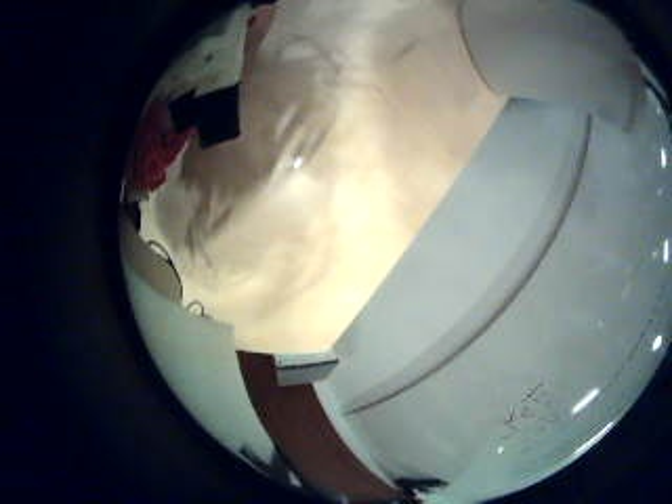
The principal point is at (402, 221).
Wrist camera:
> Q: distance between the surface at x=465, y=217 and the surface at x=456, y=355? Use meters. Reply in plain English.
About 0.568 meters, straight-line.
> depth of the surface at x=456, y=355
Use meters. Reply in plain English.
Close to 0.479 meters.
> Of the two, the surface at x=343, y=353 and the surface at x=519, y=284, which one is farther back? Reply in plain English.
It would be the surface at x=343, y=353.
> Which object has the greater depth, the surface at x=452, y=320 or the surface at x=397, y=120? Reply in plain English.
Probably the surface at x=452, y=320.
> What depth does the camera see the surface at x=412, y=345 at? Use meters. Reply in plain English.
0.597 meters from the camera.
